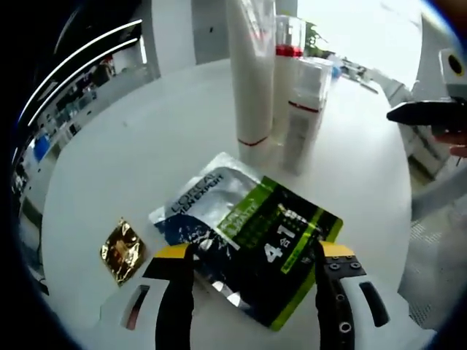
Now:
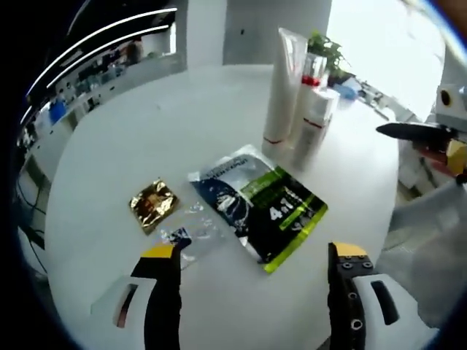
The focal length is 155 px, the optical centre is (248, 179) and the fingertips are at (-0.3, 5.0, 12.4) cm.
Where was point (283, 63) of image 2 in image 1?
[241, 27]
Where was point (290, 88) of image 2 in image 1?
[261, 64]
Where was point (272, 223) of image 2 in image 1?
[270, 267]
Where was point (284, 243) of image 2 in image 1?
[292, 292]
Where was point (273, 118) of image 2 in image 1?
[243, 110]
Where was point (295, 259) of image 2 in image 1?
[308, 306]
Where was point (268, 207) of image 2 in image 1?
[262, 245]
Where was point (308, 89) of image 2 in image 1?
[287, 62]
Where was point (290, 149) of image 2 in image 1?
[277, 147]
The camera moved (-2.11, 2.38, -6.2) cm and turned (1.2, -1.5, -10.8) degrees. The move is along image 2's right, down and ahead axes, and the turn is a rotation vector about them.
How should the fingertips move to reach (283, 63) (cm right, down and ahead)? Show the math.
In image 1: (241, 27)
Lens distortion: too large to triangulate
Estimated depth ≈ 12.9 cm
Right of the camera ≈ 3.7 cm
Down from the camera ≈ -12.5 cm
Offset = (right, down, depth) - fingertips = (3.7, -12.5, 12.9) - (-0.3, 5.0, 12.4) = (4.0, -17.5, 0.5) cm
Between the fingers? no
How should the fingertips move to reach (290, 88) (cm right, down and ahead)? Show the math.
In image 1: (261, 64)
Lens distortion: too large to triangulate
Estimated depth ≈ 15.7 cm
Right of the camera ≈ 5.0 cm
Down from the camera ≈ -10.8 cm
Offset = (right, down, depth) - fingertips = (5.0, -10.8, 15.7) - (-0.3, 5.0, 12.4) = (5.3, -15.8, 3.3) cm
Between the fingers? no
